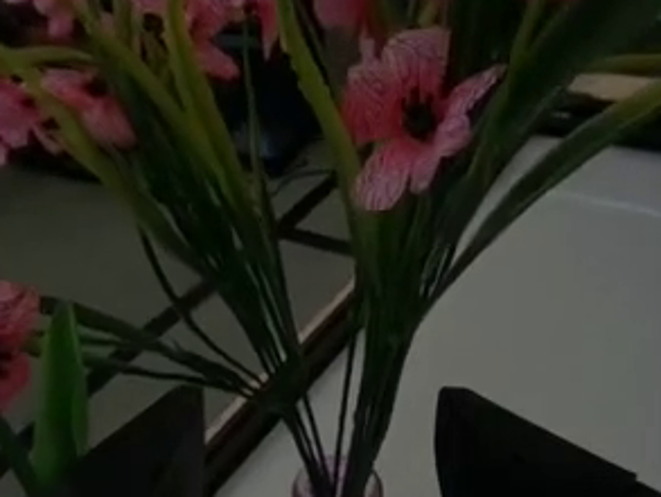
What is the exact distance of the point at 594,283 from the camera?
0.606 m

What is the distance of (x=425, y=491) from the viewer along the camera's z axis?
0.452 meters

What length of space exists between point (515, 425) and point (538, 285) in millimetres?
538

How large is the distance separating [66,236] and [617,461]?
7.332ft

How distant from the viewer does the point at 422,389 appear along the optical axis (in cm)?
52.7

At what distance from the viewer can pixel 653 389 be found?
0.506 metres

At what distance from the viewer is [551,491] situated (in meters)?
0.074

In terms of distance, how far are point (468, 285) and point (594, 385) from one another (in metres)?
0.141

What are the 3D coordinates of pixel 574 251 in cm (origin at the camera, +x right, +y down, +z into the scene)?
(20.6, 0.4, 64.4)

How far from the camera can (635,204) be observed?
693 mm

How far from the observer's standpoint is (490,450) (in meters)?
0.086

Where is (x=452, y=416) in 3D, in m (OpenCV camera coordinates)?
(0.016, 0.023, 0.100)

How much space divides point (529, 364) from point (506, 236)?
0.169 m

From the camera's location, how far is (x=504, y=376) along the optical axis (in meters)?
0.530

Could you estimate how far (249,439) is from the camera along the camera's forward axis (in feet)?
1.603

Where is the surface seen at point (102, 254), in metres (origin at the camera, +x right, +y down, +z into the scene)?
(-0.731, 0.018, 2.287)
